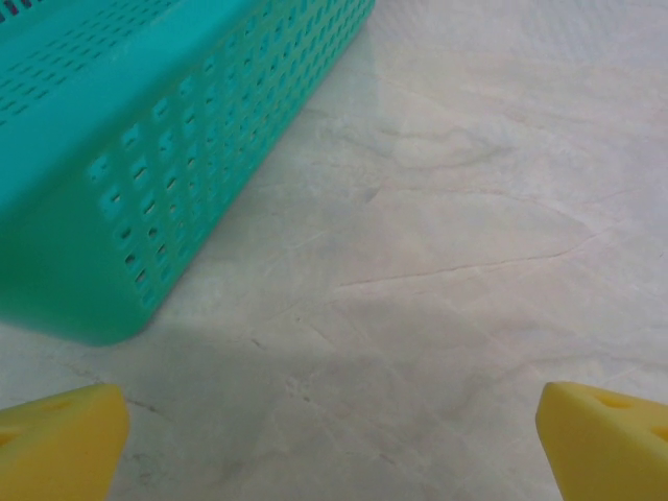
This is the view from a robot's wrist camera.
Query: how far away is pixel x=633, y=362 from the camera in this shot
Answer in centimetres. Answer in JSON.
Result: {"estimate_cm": 14.9}
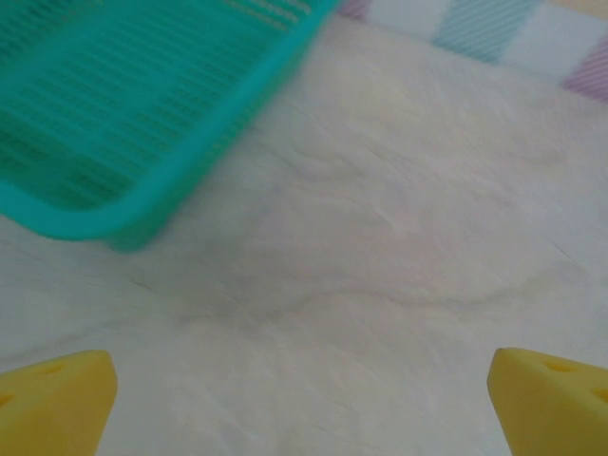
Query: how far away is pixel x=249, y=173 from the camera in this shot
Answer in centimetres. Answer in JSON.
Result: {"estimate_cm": 31.2}
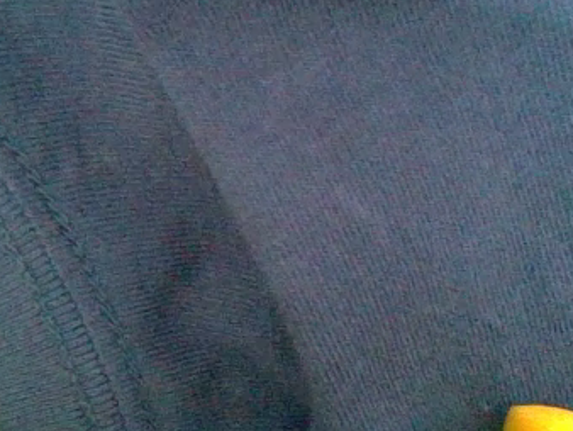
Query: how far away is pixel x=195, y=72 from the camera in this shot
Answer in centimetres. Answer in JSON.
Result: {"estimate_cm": 8.5}
